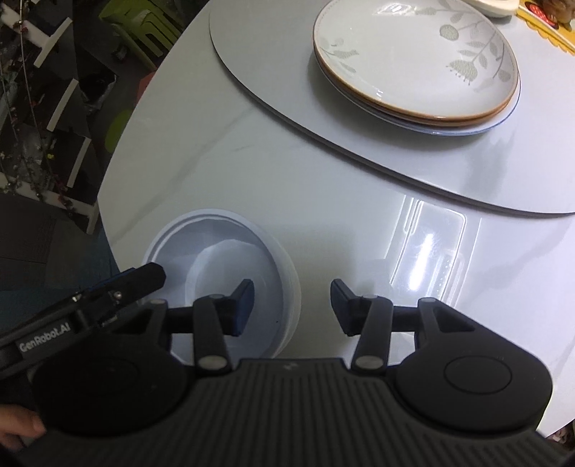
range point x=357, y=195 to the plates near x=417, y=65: 0.136 meters.
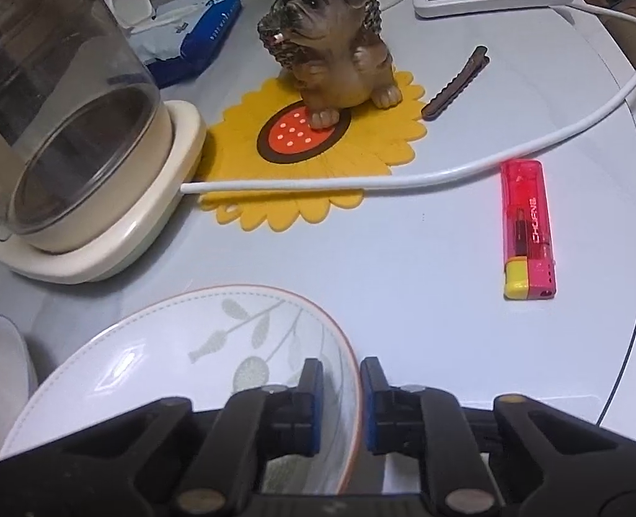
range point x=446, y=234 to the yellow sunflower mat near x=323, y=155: 0.105 meters.
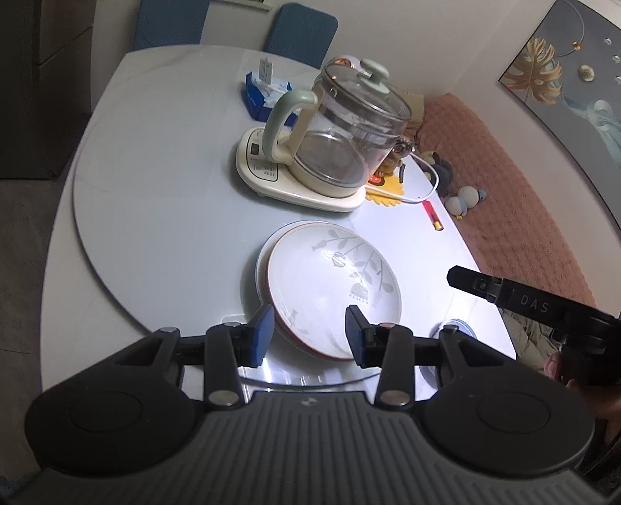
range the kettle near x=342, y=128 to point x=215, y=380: 0.357 meters.
